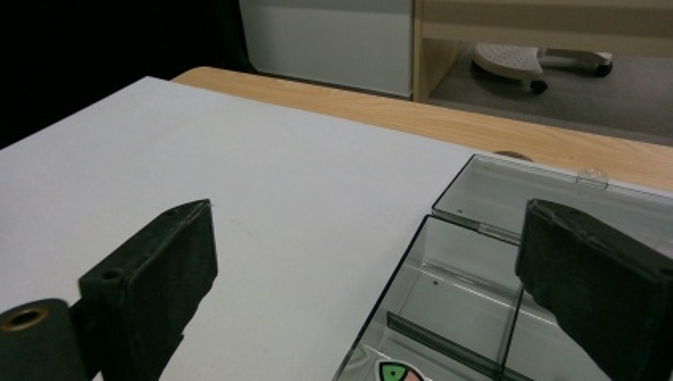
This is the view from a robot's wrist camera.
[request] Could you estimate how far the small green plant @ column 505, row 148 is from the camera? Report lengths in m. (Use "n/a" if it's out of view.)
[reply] n/a
[request] Is the distance from the camera to pixel column 372, row 69 greater than the distance to pixel column 232, row 126?
[reply] yes
[request] What's the z-distance of pixel column 362, row 167 from the camera? Report lengths in m.
[reply] 0.323 meters or so.
[request] I want to know how far the box @ column 467, row 278 is from pixel column 378, row 153. Report lengths in m. (Use "n/a" if it's out of view.)
[reply] About 0.154 meters, straight-line.
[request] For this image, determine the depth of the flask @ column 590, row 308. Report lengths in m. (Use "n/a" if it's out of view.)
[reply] n/a
